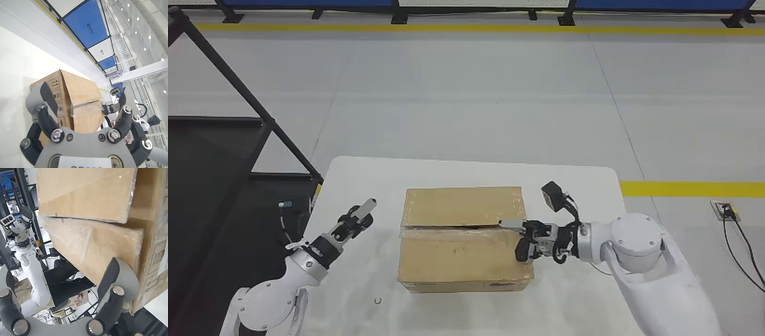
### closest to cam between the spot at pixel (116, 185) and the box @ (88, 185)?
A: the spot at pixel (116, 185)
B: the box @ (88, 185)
A

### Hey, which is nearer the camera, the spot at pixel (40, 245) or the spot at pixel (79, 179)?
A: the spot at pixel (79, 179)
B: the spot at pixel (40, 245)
A

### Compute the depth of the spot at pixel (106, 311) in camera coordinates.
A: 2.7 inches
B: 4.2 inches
A

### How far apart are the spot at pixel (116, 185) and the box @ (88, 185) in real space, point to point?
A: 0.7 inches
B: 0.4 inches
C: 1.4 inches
C

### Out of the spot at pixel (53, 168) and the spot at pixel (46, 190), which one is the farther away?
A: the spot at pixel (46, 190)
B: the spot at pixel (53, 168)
A

